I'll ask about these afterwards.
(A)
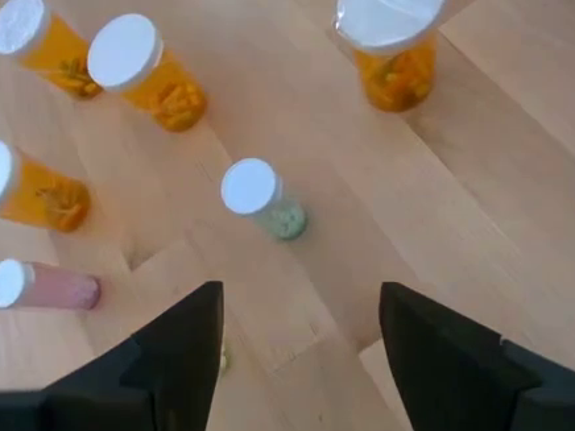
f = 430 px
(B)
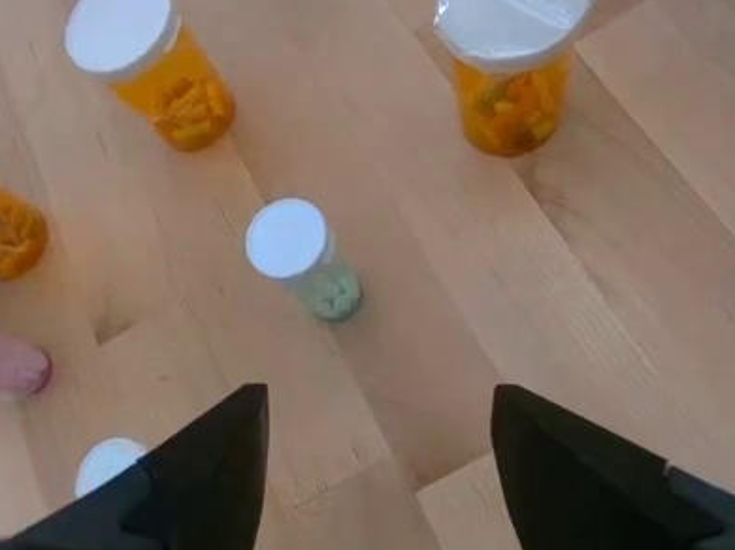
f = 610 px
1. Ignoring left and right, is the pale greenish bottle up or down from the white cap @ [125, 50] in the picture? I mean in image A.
down
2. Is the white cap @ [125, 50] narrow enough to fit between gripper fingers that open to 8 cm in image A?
yes
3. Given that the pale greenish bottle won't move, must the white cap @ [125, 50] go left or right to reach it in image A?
right
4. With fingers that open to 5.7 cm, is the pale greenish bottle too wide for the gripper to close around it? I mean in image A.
no
